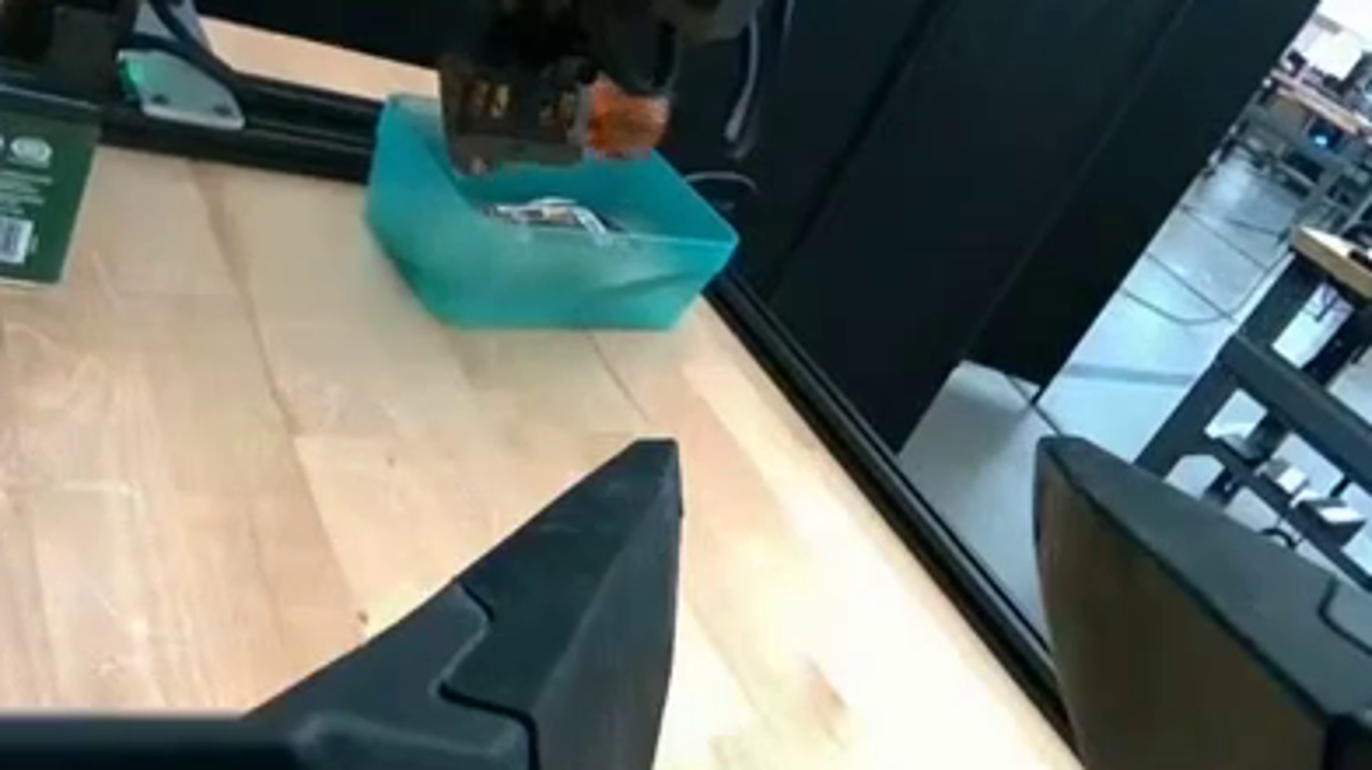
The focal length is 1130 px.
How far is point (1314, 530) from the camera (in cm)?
278.5
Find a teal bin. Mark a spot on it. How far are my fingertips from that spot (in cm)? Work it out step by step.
Where the fingertips would meet: pixel (853, 471), depth ≈ 10.9 cm
Teal bin: pixel (505, 274), depth ≈ 57.1 cm
Ahead = object depth − fingertip depth = 57.1 − 10.9 = 46.2 cm
Right of the fingertips ≈ -13.1 cm
Down from the fingertips ≈ -2.0 cm
Total distance = √(ahead² + right² + down²) = √(46.2² + (-13.1)² + (-2.0)²) = 48.1 cm
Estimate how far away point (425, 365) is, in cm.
52.7
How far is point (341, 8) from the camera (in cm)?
136.4
